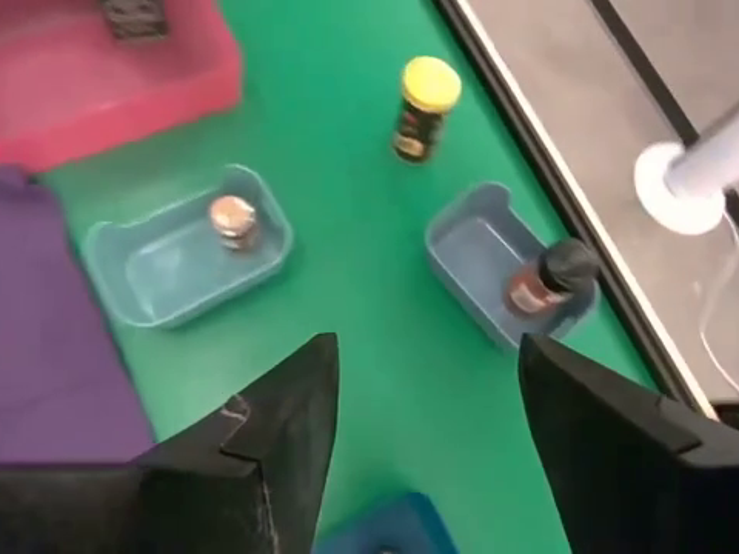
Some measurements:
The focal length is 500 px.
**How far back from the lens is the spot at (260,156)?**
In camera coordinates, the spot at (260,156) has a depth of 52.7 cm.

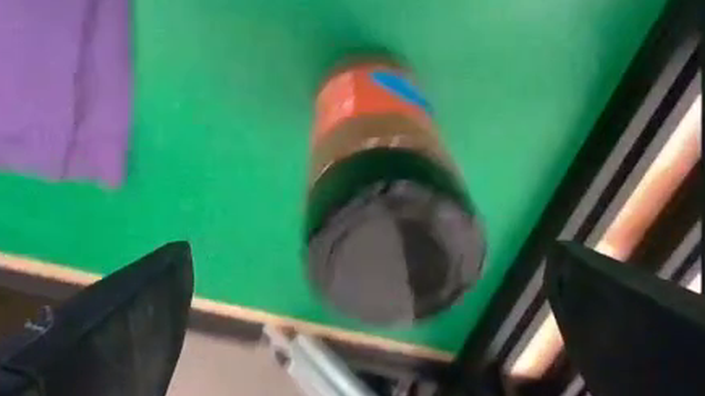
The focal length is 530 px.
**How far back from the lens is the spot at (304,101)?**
In camera coordinates, the spot at (304,101) has a depth of 22.3 cm.

